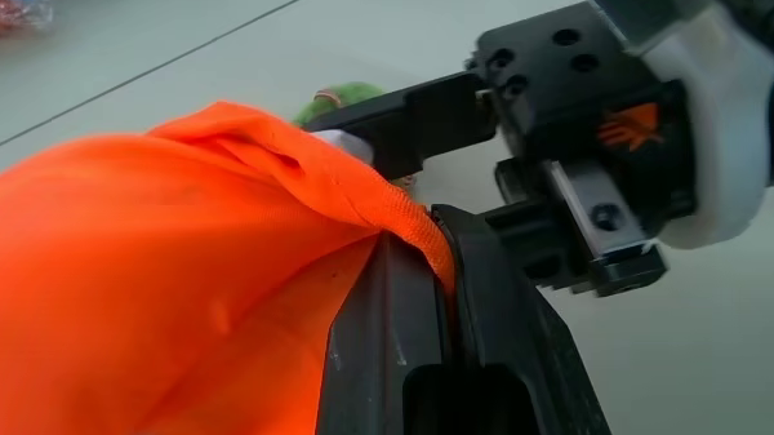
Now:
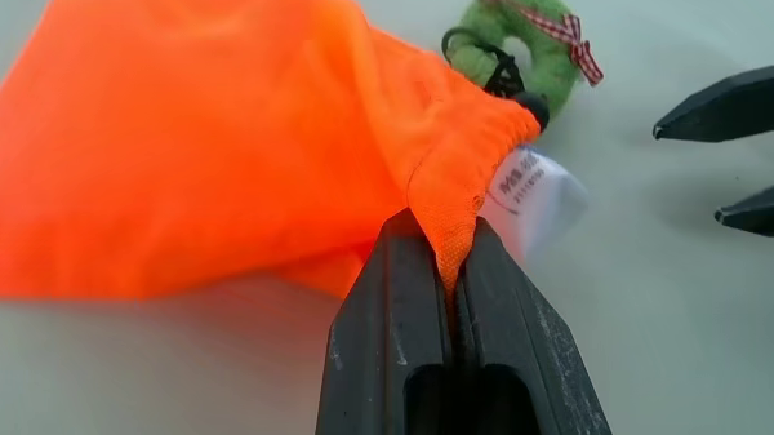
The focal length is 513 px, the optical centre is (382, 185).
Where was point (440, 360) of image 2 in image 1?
on the gripper
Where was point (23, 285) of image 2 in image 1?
out of view
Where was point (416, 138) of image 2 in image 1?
moved
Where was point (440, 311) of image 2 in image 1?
on the gripper
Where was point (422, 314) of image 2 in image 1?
on the gripper
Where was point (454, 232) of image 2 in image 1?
moved
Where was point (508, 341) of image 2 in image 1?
on the gripper
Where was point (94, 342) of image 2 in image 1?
out of view
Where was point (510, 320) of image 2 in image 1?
on the gripper
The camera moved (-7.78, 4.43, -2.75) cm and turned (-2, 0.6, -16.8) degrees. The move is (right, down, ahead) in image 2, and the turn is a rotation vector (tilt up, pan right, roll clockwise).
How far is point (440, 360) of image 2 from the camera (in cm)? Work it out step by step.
Same point in image 1: it moves with the camera, so can't triangulate
Depth by eye ≈ 6.1 cm
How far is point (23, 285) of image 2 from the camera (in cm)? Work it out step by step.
Same point in image 1: out of view, so can't triangulate
Depth by eye ≈ 13.9 cm
